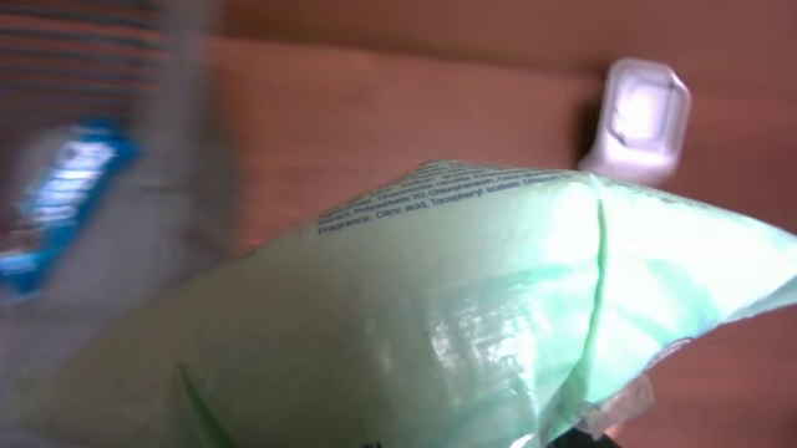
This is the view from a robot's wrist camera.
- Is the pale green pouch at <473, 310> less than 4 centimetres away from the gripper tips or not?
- Yes.
